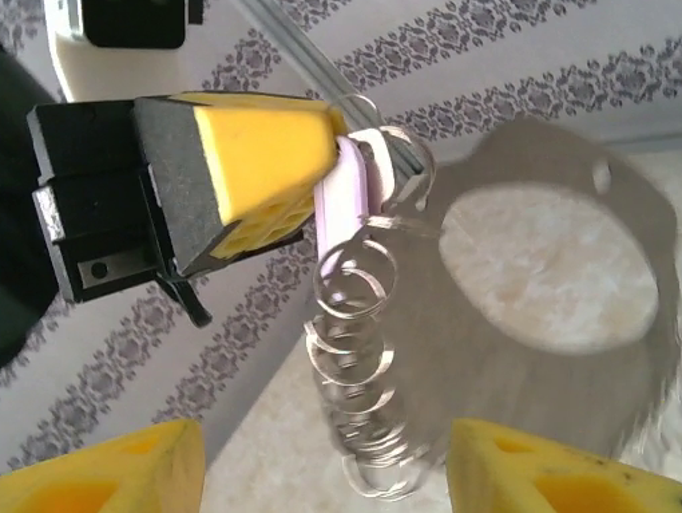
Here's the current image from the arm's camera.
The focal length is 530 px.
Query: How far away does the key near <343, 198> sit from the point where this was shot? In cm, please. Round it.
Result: about 15 cm
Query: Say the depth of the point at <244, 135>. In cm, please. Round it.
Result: about 14 cm
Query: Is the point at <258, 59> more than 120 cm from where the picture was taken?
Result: nope
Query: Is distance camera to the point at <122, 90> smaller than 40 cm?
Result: yep
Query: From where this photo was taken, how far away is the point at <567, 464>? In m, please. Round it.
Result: about 0.07 m
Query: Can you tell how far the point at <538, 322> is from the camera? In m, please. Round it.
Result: about 0.55 m
